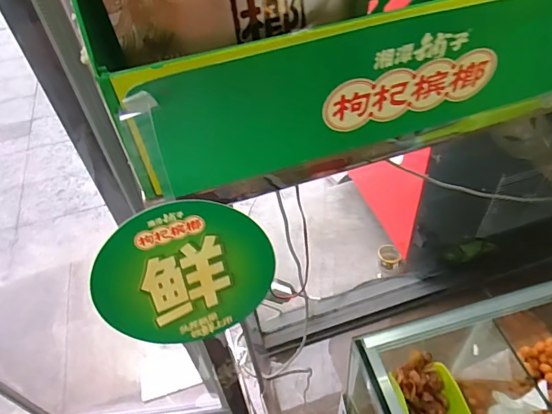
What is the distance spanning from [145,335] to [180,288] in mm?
36

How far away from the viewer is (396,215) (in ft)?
4.884

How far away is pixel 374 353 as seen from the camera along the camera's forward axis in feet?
1.540

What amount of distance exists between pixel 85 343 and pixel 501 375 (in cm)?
122.7

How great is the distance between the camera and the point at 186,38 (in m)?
0.246

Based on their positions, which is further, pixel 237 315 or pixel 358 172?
pixel 358 172

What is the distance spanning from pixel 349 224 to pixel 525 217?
59.1cm

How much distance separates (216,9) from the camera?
0.236 meters

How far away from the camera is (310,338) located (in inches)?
53.84

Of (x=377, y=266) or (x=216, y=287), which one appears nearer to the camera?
(x=216, y=287)

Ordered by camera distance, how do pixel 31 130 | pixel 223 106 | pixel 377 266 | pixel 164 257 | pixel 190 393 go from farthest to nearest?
pixel 31 130 > pixel 377 266 > pixel 190 393 > pixel 223 106 > pixel 164 257

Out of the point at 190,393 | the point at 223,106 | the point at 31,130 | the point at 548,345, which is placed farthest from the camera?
the point at 31,130

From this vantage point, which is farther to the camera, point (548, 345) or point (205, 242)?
point (548, 345)

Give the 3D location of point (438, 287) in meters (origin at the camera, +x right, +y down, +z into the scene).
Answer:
(0.515, 0.258, 1.385)

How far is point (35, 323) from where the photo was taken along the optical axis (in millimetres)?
1453

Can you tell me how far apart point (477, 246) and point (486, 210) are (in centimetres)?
15.2

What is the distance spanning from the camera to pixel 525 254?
5.400 feet

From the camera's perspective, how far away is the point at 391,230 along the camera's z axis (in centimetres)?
152.1

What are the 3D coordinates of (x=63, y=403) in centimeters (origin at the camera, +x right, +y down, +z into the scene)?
(-64.5, 59.7, 131.9)

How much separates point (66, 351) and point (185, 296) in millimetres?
1360

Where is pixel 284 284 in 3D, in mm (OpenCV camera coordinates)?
(26, 227, 1270)

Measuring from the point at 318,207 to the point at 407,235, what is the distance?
52.7 cm

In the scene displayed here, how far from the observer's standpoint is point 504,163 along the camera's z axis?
1.712 meters
